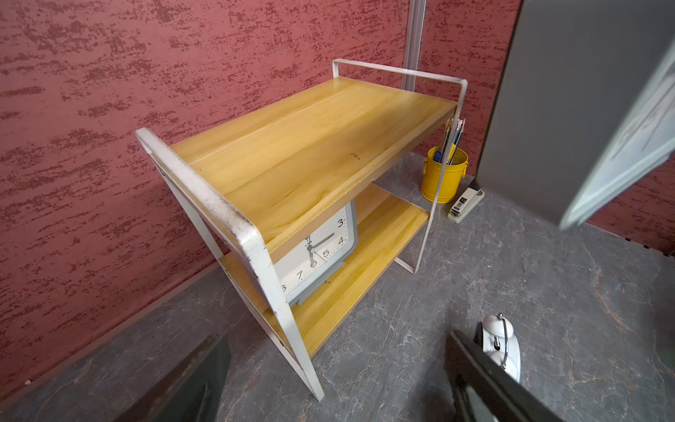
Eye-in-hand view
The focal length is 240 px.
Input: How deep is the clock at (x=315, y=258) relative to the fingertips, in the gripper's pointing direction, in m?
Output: about 0.185 m
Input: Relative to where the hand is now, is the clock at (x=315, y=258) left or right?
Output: left
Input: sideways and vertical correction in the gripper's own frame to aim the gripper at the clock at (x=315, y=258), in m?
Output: 0.026 m to the left and 0.104 m down
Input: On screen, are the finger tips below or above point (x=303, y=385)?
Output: above
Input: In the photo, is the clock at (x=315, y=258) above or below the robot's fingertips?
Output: above
